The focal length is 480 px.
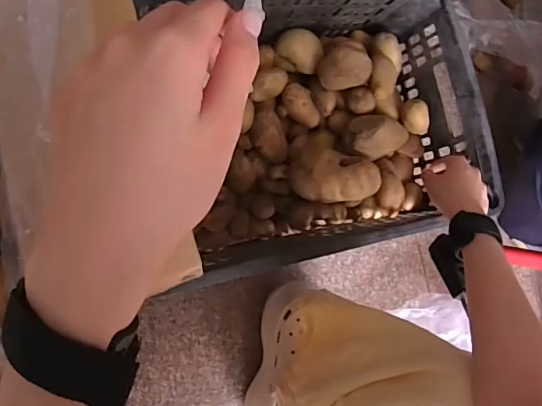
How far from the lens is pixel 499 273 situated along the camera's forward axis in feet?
1.179

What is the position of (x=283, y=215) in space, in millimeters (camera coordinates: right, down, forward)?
(19, 18, 711)

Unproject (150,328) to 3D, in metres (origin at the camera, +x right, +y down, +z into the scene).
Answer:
(-0.187, 0.193, 0.709)

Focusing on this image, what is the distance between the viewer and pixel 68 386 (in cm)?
15.1

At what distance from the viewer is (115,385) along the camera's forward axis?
157mm

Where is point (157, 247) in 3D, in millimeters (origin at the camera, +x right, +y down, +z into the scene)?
(-40, 15, 165)

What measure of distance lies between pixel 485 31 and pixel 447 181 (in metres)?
0.557

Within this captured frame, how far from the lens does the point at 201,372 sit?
73.3 centimetres

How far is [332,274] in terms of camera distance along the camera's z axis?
2.677ft

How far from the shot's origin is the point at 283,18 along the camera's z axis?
0.631 metres

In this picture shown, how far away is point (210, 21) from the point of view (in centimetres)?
18.6

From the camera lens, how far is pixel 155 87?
16.3 centimetres

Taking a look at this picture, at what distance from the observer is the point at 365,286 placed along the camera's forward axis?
2.740 ft
